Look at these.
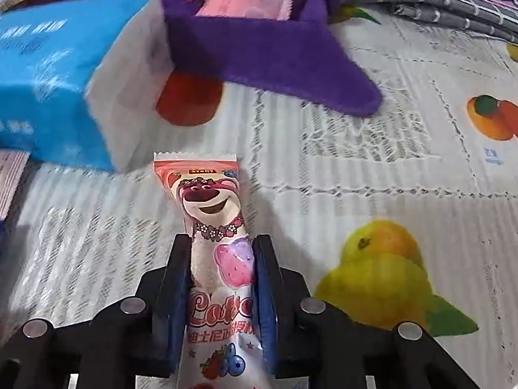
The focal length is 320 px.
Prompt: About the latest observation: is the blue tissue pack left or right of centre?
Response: left

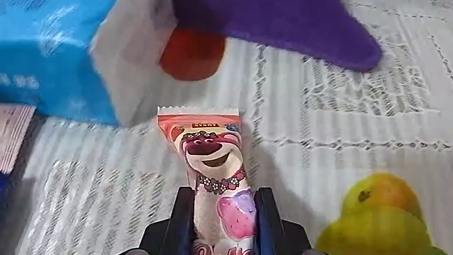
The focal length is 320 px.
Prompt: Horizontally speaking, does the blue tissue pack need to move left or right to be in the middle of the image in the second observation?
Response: right

